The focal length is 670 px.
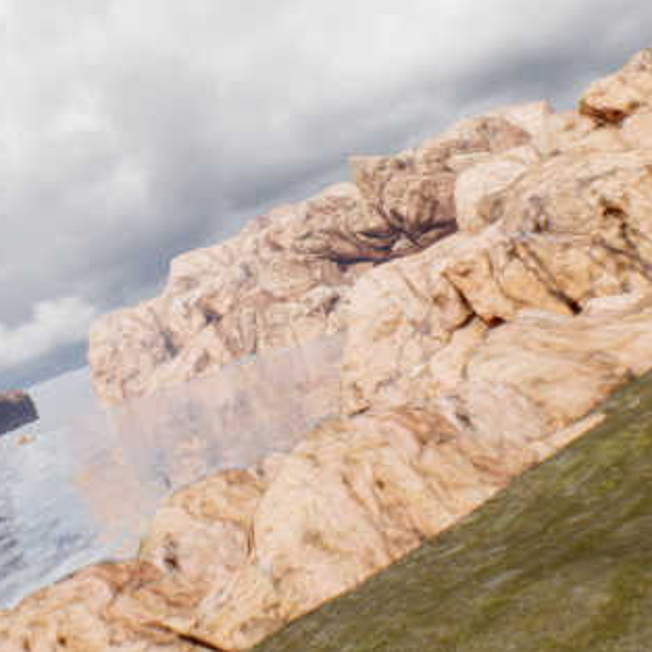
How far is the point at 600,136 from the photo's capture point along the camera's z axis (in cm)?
7909

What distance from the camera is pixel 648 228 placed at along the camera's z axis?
63325 millimetres

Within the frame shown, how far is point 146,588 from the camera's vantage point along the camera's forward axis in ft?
113

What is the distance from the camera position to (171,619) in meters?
32.2

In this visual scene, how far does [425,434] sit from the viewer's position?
114ft

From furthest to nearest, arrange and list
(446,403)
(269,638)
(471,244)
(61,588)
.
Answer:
(471,244)
(446,403)
(61,588)
(269,638)

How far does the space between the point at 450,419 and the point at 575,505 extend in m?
13.2

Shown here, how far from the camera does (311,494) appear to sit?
31.3 m

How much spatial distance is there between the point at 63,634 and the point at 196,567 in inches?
306

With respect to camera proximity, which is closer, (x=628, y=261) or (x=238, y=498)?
(x=238, y=498)

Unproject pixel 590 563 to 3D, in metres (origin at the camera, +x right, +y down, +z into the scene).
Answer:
(5.43, 4.81, 16.67)

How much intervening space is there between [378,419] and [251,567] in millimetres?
9441

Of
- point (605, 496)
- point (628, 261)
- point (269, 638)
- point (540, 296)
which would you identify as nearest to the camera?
point (605, 496)

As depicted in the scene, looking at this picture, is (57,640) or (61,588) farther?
(61,588)

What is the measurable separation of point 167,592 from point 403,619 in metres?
19.1

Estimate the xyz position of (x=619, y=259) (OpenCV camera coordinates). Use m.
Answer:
(25.10, -6.63, 63.29)

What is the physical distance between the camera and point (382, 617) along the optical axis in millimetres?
20679

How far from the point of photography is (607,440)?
29272 mm

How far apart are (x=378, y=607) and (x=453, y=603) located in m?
4.90

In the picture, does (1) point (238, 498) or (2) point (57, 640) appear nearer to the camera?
(2) point (57, 640)

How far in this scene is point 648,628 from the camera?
42.0 ft

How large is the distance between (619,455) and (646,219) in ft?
142

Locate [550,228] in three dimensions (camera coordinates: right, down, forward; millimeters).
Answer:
(20776, -9997, 66939)
